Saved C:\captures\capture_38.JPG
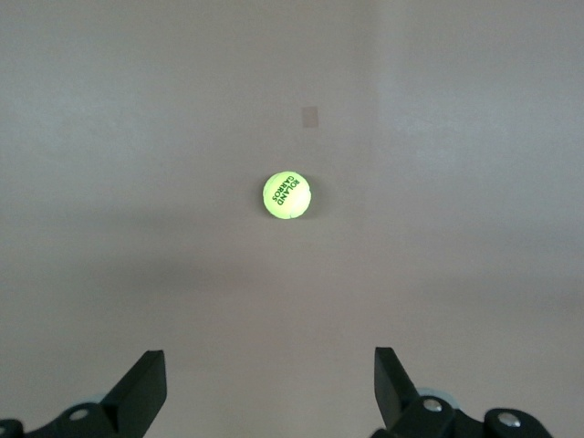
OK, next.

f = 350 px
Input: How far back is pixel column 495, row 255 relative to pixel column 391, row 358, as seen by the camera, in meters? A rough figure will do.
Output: Roughly 0.42 m farther from the camera.
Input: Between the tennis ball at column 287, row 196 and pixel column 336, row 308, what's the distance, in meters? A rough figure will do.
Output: Best guess: 0.21 m.
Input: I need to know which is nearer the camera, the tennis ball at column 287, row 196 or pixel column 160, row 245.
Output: It looks like the tennis ball at column 287, row 196 is nearer.
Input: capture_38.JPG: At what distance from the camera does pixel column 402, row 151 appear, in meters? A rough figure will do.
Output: Looks like 0.53 m.
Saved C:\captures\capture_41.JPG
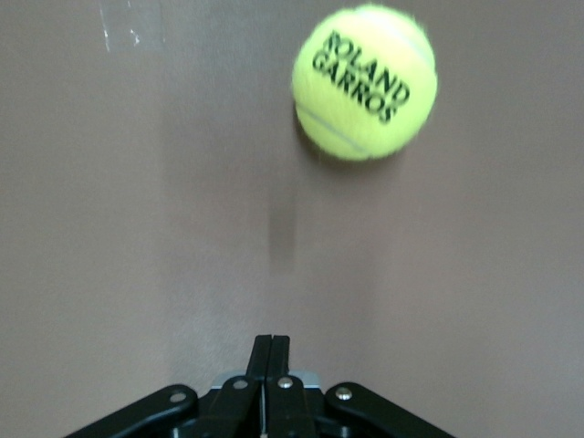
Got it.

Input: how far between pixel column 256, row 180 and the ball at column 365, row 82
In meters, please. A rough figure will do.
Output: Estimated: 0.08 m.
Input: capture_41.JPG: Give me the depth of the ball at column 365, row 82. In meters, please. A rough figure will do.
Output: The depth is 0.14 m.
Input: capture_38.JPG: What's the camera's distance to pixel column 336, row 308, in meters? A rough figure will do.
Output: Somewhere near 0.57 m.
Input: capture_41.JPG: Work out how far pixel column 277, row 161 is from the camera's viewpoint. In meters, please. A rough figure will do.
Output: Somewhere near 0.20 m.
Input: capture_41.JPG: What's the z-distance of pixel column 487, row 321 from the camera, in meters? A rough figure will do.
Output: 0.24 m, roughly.
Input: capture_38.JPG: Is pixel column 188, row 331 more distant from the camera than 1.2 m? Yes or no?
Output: no
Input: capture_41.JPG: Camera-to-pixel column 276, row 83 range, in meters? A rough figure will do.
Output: Somewhere near 0.20 m.
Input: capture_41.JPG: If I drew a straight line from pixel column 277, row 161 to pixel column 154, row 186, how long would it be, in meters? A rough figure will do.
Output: Just about 0.07 m.
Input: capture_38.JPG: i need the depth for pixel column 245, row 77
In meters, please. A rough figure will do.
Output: Around 0.52 m.
